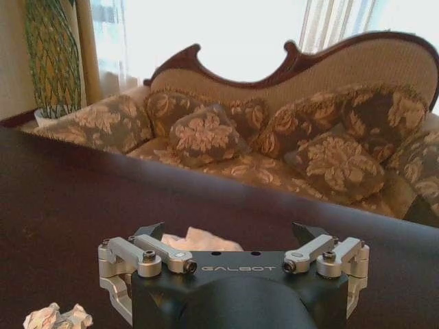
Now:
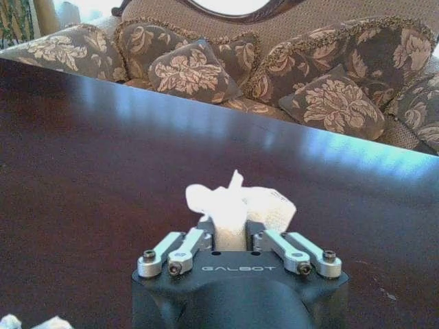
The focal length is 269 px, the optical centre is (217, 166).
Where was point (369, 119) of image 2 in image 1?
[368, 173]
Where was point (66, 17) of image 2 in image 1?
[108, 84]
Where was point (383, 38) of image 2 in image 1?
[377, 100]
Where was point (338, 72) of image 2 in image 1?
[338, 130]
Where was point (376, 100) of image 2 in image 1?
[376, 155]
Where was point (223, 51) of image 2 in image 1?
[235, 113]
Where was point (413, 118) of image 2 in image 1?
[411, 173]
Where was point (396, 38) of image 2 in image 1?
[389, 100]
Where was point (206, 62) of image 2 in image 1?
[219, 124]
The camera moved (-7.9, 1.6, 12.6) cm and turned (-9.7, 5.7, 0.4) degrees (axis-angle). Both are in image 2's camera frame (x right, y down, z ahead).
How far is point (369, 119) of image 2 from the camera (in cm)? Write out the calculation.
Same point in image 1: (368, 173)
Lens distortion: small
Without the rotation = (368, 173) rotated by (9.7, -5.7, -0.4) degrees = (336, 127)
Parallax in x = 336 − 369 = -33 px
Pixels from centre = 336 − 217 = 119 px
Depth = (focal length × move right − pixels from centre × move ahead) ÷ parallax = (269 × (-7.9) − 119 × 12.6) ÷ (-33) = (-2125.1 − 1499.4) ÷ (-33) = -3624.5 ÷ (-33) = 109.8 cm
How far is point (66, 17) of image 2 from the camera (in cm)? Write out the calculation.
Same point in image 1: (108, 84)
Lens distortion: small
Without the rotation = (108, 84) rotated by (9.7, -5.7, -0.4) degrees = (65, 26)
Parallax in y = 26 − 17 = 9 px, too small to triangulate
Depth by eye ≈ 214.5 cm
